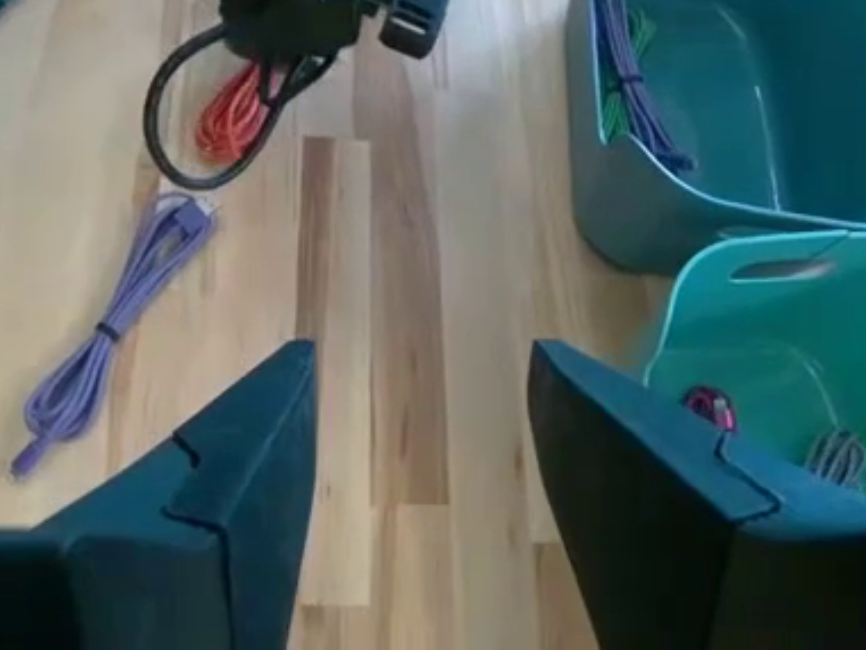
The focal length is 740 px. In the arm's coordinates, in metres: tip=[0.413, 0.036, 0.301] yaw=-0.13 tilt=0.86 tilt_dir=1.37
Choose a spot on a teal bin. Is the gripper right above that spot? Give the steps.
Teal bin: pixel (853, 330)
Spot straight below the gripper: (331, 568)
Gap right in the picture ≈ 0.298 m
Gap up in the picture ≈ 0.127 m
Picture right, in the arm's axes = (cos(yaw), sin(yaw)) = (cos(-0.13), sin(-0.13)) = (0.992, -0.130)
Picture up, in the arm's axes = (-sin(yaw), cos(yaw)) = (0.130, 0.992)
Move = gap right * picture right + gap up * picture up = 0.298 * (0.992, -0.130) + 0.127 * (0.130, 0.992) = (0.312, 0.087) m
New position = tip + move = (0.413, 0.036) + (0.312, 0.087) = (0.725, 0.123) m
Distance to move = sqrt(0.312^2 + 0.087^2) = 0.324 m
Lined up (within 0.02 m)? 0.324 >= 0.02, so no
